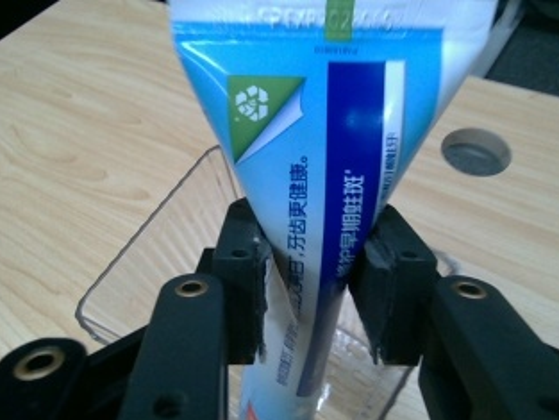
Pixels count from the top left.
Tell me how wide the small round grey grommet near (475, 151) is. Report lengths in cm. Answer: 5.0 cm
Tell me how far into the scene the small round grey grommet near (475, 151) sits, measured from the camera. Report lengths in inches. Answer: 11.8 in
